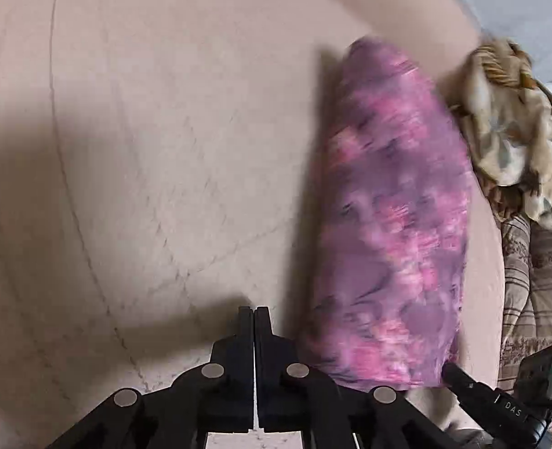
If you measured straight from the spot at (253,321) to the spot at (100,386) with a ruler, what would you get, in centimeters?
roughly 7.9 cm
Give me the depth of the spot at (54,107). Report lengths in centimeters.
roughly 10.7 cm
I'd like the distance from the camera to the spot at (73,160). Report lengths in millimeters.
roughly 110 mm
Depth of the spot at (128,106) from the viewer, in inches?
roughly 5.3 in
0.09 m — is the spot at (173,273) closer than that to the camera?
no
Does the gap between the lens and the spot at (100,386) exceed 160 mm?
no
